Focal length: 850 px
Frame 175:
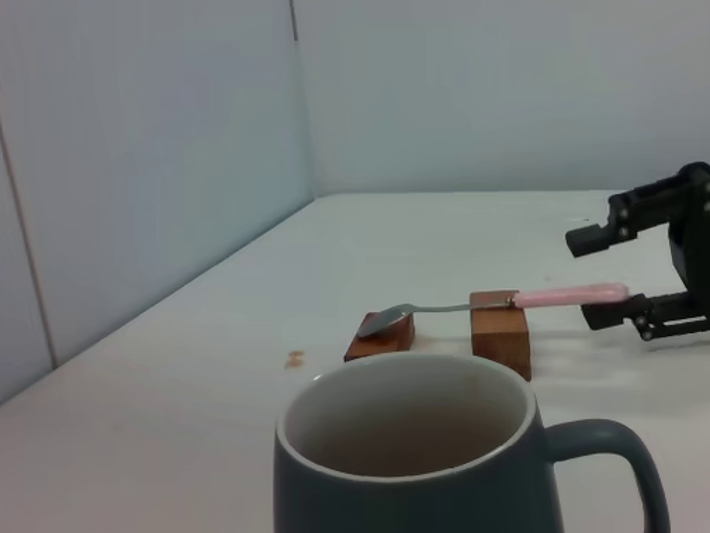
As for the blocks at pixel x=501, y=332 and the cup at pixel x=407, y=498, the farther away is the blocks.
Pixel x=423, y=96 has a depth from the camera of 87.5 cm.
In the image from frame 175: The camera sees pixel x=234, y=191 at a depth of 78.8 cm.
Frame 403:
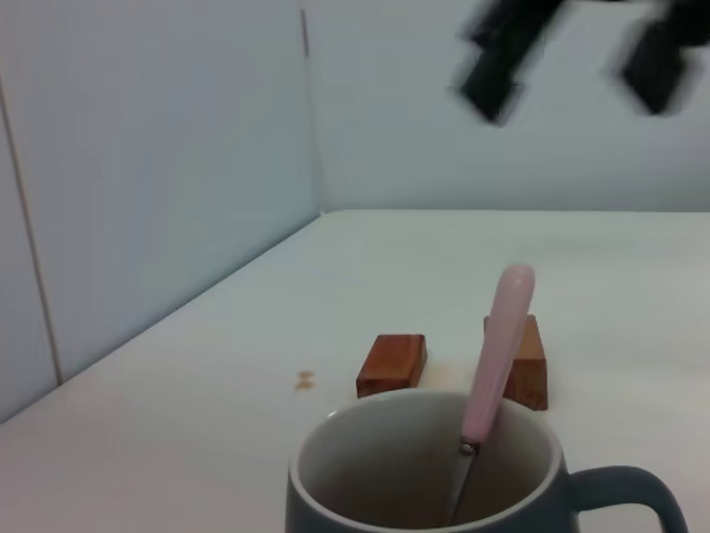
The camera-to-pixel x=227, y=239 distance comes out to 75.9 cm.
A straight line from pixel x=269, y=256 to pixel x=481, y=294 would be 23.6 cm long.
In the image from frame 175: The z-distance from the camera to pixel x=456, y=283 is 63.8 cm.
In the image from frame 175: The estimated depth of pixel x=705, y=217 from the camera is 44.9 cm.
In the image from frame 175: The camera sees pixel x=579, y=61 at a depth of 81.6 cm.
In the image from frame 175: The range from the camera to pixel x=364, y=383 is 27.7 cm.
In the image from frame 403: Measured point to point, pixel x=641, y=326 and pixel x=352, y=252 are 29.6 cm apart.
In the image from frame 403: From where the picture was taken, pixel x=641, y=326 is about 56.1 cm away.
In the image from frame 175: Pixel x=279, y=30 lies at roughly 86.2 cm from the camera.
